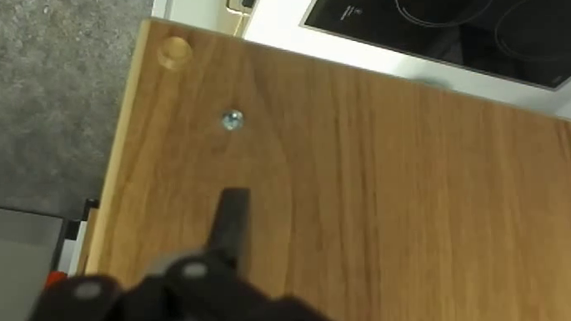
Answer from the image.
Tell me the distance from the viewpoint to point (414, 189). I need it in cm.
21.3
Tell me the distance from the viewpoint to point (437, 140). I need it in cm.
22.5
How far back from the lens is point (187, 138), in cm?
19.5
depth from camera for point (19, 259)
I need it in cm.
437.4
